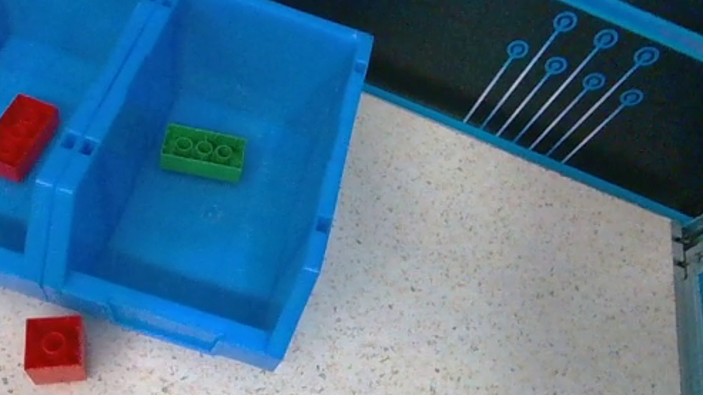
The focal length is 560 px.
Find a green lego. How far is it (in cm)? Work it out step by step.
Location: (193, 151)
Edges: (163, 145), (243, 161)
Size in the image = √((243 - 163)² + (161 - 145)²) = 82 px
Real size ≈ 6.5 cm
Depth = focal length · real size / size in the image = 560 · 6.5 / 82 = 44.4 cm
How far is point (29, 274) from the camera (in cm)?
32.9
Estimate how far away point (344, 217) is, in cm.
46.8
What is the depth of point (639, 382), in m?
0.455
